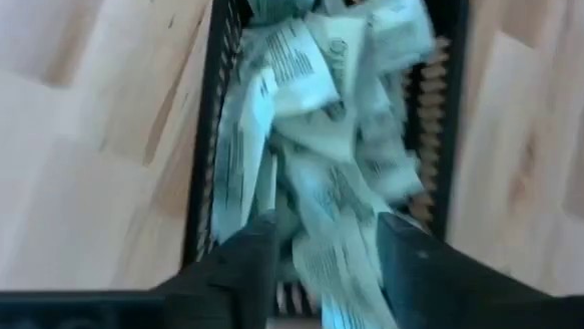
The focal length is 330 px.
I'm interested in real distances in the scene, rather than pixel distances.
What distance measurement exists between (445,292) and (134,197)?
0.148 metres

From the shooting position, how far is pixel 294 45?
0.428ft

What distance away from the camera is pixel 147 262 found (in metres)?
0.165

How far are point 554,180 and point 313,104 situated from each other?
0.683ft

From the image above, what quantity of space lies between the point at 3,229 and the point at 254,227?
0.136m

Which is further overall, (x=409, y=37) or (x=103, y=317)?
(x=409, y=37)

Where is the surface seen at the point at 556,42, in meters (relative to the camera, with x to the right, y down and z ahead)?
(0.190, -0.087, 0.226)

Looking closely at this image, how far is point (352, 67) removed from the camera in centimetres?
13.0

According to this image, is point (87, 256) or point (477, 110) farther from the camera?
point (477, 110)

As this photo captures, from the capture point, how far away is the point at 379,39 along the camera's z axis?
143mm

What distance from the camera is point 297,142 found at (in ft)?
0.423

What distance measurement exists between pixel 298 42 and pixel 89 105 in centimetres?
10.8

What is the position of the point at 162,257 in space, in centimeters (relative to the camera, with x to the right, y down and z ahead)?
(-6.6, 4.8, 16.7)

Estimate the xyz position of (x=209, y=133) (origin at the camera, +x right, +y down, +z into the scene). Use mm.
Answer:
(-33, -12, 130)

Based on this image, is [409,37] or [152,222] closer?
[409,37]

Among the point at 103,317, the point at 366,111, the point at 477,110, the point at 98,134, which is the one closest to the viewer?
the point at 103,317

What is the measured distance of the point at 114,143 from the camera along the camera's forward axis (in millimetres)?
164

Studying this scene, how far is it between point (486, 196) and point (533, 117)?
6.7cm

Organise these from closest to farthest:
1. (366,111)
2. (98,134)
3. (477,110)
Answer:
1. (366,111)
2. (98,134)
3. (477,110)

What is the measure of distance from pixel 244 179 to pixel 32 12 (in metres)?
0.134

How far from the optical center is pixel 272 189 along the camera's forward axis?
13.0cm

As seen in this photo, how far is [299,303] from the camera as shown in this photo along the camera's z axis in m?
0.132

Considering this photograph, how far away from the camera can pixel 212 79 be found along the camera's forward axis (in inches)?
5.05
